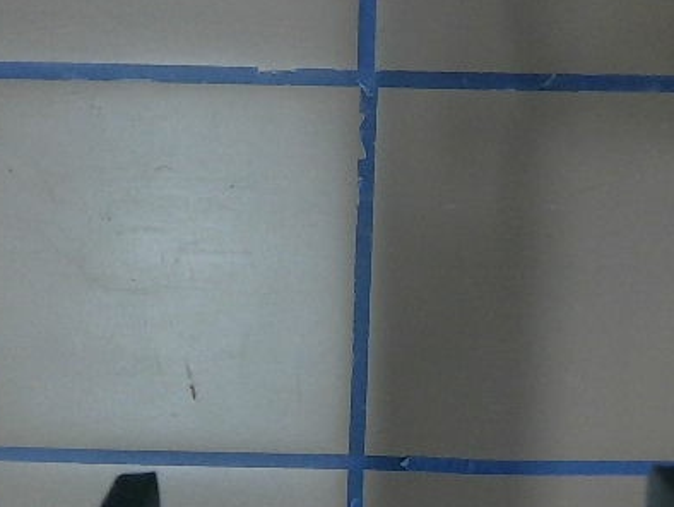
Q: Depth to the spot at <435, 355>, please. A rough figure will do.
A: It's 49 cm away.
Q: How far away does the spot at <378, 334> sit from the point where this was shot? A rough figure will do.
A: Depth: 49 cm.
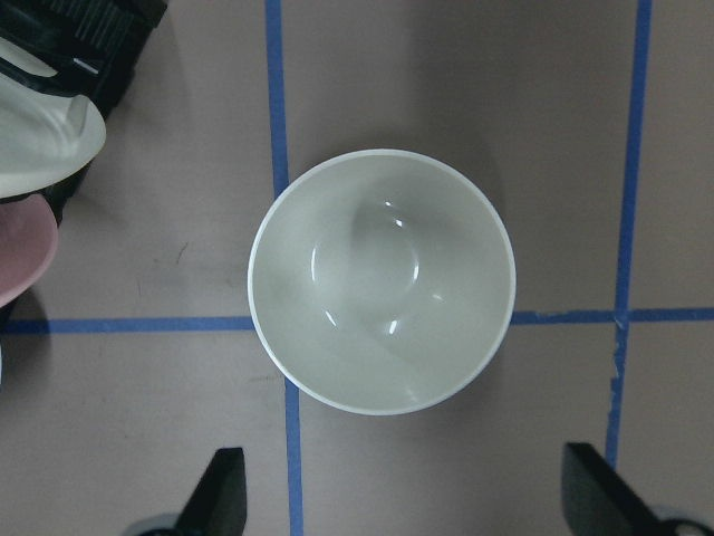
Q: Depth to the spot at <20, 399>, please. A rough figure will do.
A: It's 36 cm away.
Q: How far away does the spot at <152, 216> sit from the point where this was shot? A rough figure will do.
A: Depth: 34 cm.
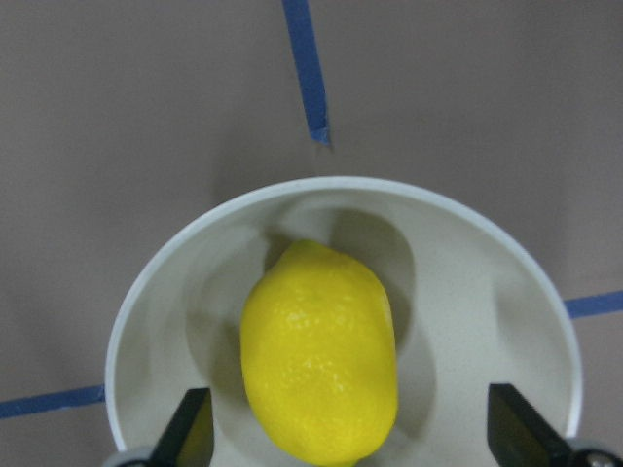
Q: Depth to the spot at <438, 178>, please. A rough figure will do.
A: It's 19 cm away.
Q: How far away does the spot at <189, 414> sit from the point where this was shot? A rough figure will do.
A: Depth: 13 cm.
